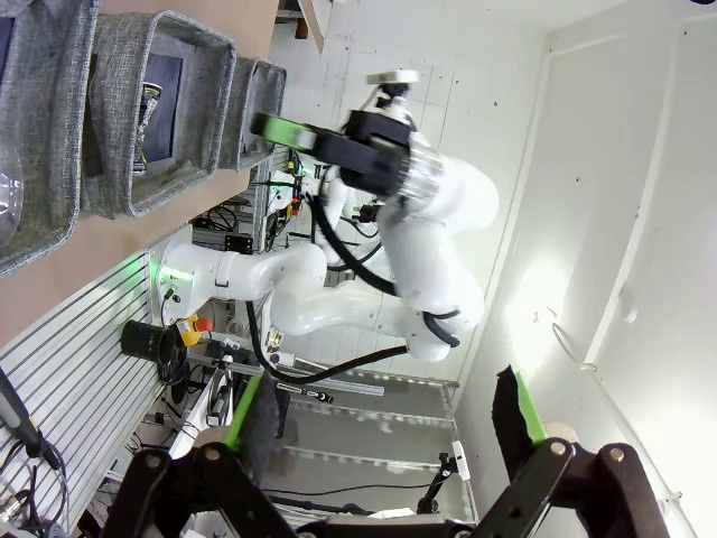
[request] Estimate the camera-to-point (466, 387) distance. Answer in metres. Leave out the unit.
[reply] 4.17
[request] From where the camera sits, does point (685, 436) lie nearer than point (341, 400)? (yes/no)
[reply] Yes
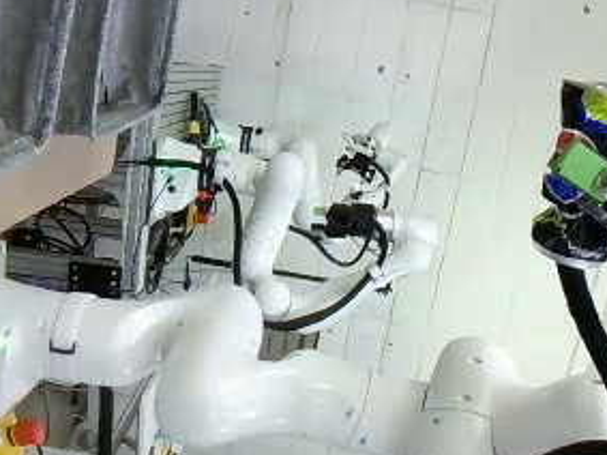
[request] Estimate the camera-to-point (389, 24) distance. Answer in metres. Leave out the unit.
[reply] 3.48
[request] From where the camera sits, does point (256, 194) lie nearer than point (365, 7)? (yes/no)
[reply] Yes
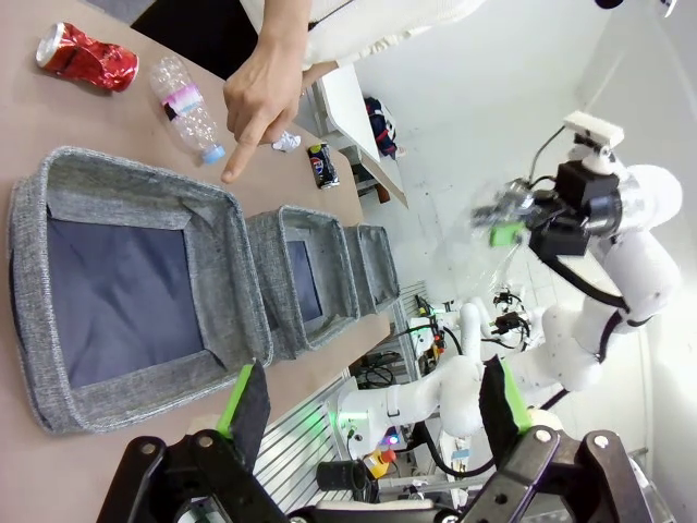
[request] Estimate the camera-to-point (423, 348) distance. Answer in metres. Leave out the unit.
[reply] 2.07
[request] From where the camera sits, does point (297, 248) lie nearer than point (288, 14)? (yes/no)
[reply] No
